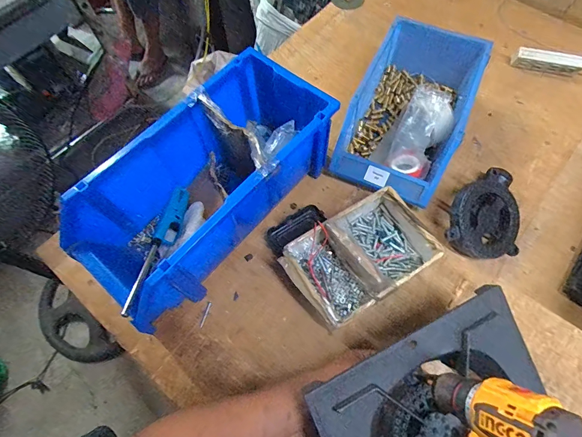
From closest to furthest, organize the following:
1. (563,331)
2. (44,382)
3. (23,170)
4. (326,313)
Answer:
(326,313), (563,331), (44,382), (23,170)

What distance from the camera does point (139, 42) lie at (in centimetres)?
165.2

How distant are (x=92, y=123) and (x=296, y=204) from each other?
4.290 feet

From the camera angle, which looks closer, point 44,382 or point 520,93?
point 520,93

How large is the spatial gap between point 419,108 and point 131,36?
156.7 centimetres

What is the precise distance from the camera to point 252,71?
627 millimetres

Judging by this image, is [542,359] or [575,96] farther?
[575,96]

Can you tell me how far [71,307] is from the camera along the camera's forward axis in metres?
1.324

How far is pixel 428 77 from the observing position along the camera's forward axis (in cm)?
74.0

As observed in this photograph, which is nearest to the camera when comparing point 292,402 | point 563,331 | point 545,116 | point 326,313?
point 292,402

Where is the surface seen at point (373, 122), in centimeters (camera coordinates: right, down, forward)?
(17.4, -20.3, 71.4)

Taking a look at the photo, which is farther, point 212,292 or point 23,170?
point 23,170

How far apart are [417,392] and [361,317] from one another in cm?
14.3

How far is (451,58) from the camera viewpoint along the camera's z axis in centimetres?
69.9

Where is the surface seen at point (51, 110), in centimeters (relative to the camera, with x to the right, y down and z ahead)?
(-98.8, -44.4, 139.4)

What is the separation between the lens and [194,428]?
386mm

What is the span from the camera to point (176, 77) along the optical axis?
1.767m

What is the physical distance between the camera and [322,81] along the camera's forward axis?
0.792 m

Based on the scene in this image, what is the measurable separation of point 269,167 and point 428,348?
0.318m

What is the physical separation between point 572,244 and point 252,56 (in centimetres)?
66.3

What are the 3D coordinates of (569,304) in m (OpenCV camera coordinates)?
(0.475, 0.147, 0.577)

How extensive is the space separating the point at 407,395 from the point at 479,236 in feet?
0.961

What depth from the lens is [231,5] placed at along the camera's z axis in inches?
55.78
